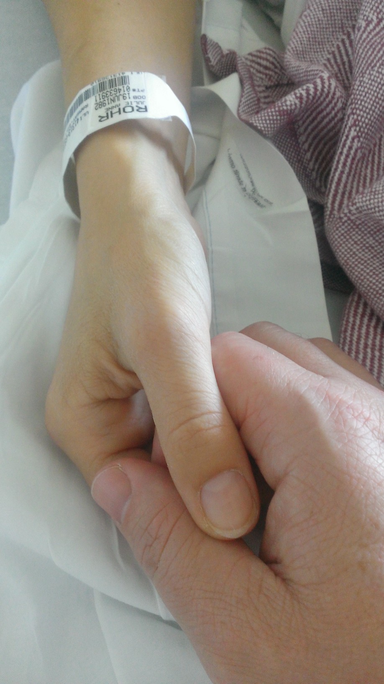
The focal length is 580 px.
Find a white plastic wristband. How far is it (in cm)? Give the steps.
Pixel: (117, 109)
Endpoints: (64, 138), (175, 96)
Apparent size = √((175 - 64)² + (138 - 96)²) = 119 px
Real size ≈ 6.3 cm
Depth = focal length · real size / apparent size = 580 · 6.3 / 119 = 30.7 cm
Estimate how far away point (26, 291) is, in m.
0.291
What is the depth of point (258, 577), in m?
0.200
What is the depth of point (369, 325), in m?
0.299
